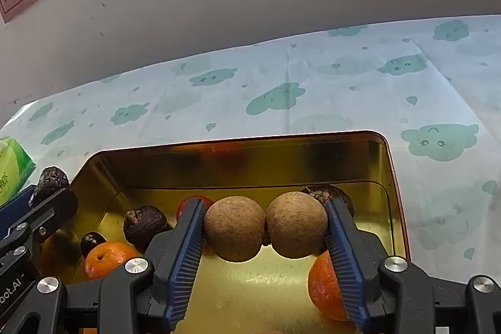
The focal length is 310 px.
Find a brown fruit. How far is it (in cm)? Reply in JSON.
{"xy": [295, 217], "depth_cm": 10.3}
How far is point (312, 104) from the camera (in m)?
0.309
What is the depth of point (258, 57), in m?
0.425
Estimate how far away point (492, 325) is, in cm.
4.6
